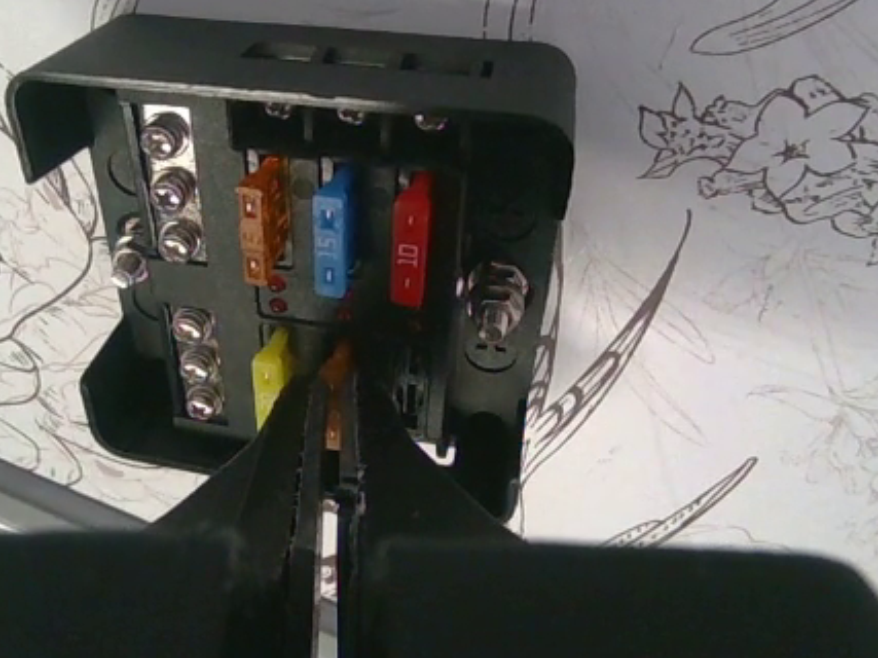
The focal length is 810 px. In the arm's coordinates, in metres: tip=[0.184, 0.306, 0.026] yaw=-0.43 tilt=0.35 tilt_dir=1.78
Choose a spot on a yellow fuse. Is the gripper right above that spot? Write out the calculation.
Yellow fuse: pixel (270, 367)
Spot straight below the gripper: (349, 293)
Gap right in the picture: about -0.007 m
Gap up in the picture: about 0.004 m
Picture right, in the arm's axes = (cos(yaw), sin(yaw)) = (cos(-0.43), sin(-0.43)) = (0.909, -0.417)
Picture up, in the arm's axes = (-sin(yaw), cos(yaw)) = (0.417, 0.909)
Move = gap right * picture right + gap up * picture up = -0.007 * (0.909, -0.417) + 0.004 * (0.417, 0.909) = (-0.005, 0.007) m
Goal = tip + move = (0.184, 0.306) + (-0.005, 0.007) = (0.179, 0.313) m
Distance to move = sqrt((-0.005)^2 + 0.007^2) = 0.009 m
Lined up (within 0.02 m)? 0.009 < 0.02, so yes
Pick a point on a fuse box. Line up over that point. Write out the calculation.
Fuse box: pixel (317, 192)
Spot straight below the gripper: (349, 293)
Gap right in the picture: about 0.001 m
Gap up in the picture: about 0.040 m
Picture right, in the arm's axes = (cos(yaw), sin(yaw)) = (cos(-0.43), sin(-0.43)) = (0.909, -0.417)
Picture up, in the arm's axes = (-sin(yaw), cos(yaw)) = (0.417, 0.909)
Move = gap right * picture right + gap up * picture up = 0.001 * (0.909, -0.417) + 0.040 * (0.417, 0.909) = (0.018, 0.036) m
Goal = tip + move = (0.184, 0.306) + (0.018, 0.036) = (0.202, 0.342) m
Distance to move = sqrt(0.018^2 + 0.036^2) = 0.040 m
Lined up before moving (within 0.02 m)? 0.040 >= 0.02, so no
